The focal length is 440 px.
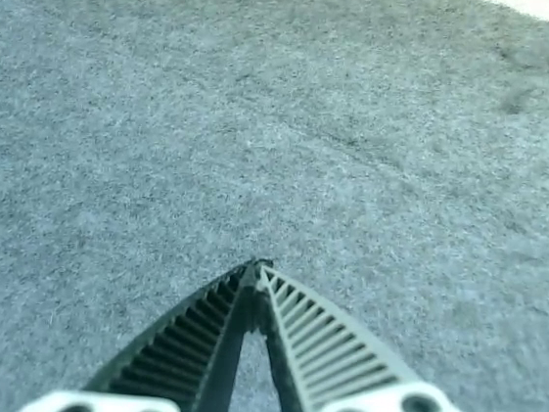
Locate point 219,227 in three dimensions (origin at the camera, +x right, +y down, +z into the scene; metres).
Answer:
(-0.029, 0.011, 0.233)

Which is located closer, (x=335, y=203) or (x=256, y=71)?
(x=335, y=203)

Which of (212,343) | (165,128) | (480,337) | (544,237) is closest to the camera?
(212,343)

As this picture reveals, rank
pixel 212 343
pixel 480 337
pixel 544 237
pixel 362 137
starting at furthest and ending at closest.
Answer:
pixel 362 137
pixel 544 237
pixel 480 337
pixel 212 343

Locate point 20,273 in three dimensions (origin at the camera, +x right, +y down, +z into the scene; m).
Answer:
(-0.131, 0.035, 0.229)

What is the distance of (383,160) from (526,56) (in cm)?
12.2

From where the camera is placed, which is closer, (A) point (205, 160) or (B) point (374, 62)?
(A) point (205, 160)

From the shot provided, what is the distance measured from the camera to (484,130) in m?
0.247

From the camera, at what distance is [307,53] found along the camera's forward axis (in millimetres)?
295

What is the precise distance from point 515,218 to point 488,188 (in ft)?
0.066

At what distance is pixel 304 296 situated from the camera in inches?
4.59

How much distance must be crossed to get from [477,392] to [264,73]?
215 millimetres

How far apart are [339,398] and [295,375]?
0.037 ft

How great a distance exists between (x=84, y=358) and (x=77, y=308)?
2.5 cm

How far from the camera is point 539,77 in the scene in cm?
26.3

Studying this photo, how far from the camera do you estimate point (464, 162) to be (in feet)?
0.779

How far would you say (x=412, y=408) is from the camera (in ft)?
0.257

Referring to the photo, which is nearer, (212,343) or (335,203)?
(212,343)

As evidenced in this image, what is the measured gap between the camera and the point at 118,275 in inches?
8.81

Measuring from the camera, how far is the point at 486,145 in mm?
242

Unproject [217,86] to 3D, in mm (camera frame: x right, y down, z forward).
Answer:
(-37, -78, 288)

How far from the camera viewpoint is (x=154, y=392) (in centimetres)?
8.4

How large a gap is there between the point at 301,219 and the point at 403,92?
107 mm
